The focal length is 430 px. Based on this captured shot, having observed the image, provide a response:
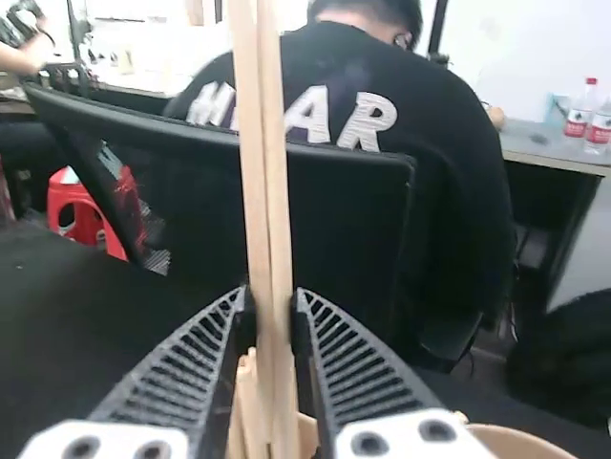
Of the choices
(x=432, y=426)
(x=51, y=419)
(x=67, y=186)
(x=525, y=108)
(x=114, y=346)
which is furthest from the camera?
(x=525, y=108)

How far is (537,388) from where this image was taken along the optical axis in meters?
1.170

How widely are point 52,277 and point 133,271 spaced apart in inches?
3.59

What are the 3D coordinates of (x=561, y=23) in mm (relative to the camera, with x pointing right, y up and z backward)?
(943, 719, -1560)

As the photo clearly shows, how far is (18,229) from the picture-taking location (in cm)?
61.1

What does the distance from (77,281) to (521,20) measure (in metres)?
1.753

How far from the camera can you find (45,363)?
401 mm

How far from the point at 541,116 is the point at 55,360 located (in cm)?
184.2

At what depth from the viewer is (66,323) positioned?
0.449 metres

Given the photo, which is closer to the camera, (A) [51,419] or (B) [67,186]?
(A) [51,419]

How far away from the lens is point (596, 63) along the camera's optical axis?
155.4 centimetres

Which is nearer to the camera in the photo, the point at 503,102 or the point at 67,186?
the point at 67,186

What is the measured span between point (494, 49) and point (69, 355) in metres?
1.803

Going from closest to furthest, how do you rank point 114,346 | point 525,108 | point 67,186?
point 114,346 < point 67,186 < point 525,108

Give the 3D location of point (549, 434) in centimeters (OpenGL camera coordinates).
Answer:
(19.8, -16.8, -34.4)

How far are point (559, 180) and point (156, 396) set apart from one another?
5.428ft

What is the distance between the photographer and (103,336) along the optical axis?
1.425 ft

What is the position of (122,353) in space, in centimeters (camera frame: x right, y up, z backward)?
(-16.9, -12.4, -41.5)

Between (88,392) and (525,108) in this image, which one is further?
(525,108)

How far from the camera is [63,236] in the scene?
0.598m

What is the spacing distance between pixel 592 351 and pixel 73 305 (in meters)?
1.169

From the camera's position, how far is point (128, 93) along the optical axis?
158.7 cm

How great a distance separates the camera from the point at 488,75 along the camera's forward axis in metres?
1.750
